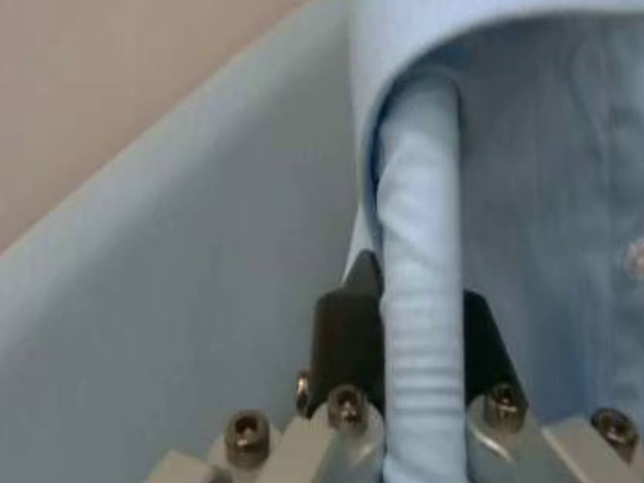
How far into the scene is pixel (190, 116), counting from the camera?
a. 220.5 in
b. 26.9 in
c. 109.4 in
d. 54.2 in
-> b.
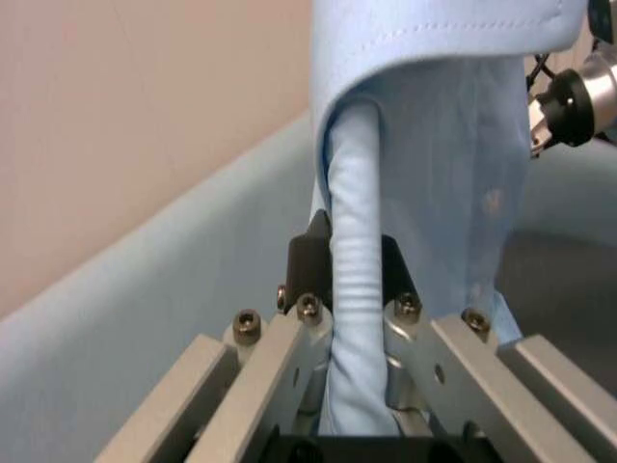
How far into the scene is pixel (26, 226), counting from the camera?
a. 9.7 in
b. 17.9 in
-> b.
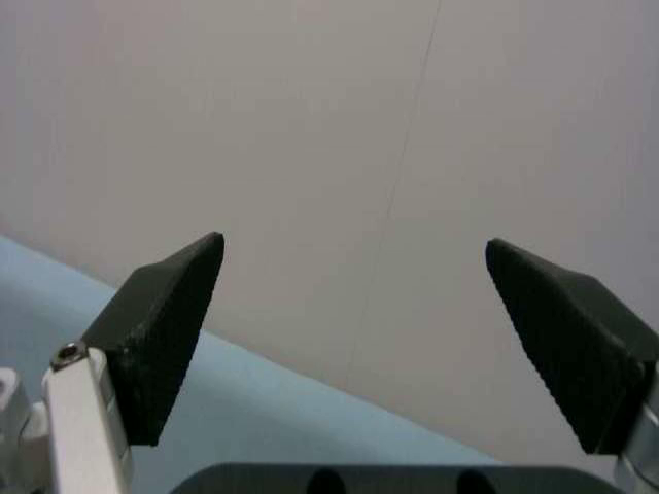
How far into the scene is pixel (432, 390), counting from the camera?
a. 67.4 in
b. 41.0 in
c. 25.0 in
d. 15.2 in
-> c.
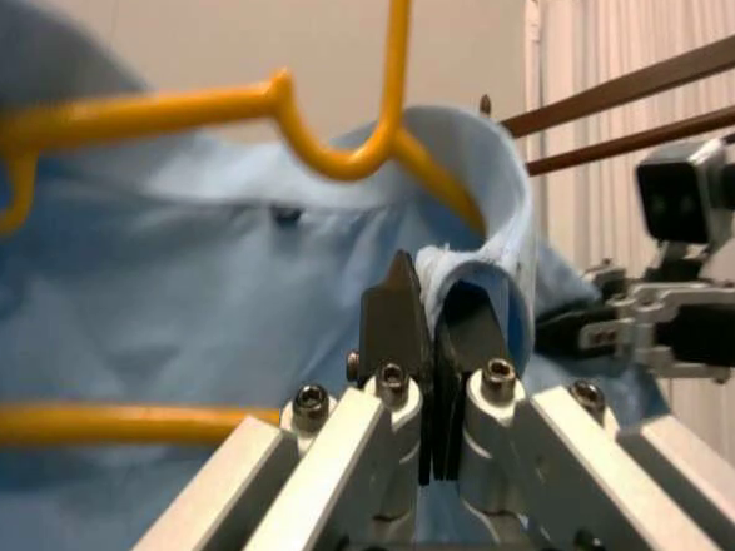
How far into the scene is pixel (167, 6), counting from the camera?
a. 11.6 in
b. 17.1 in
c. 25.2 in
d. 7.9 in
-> c.
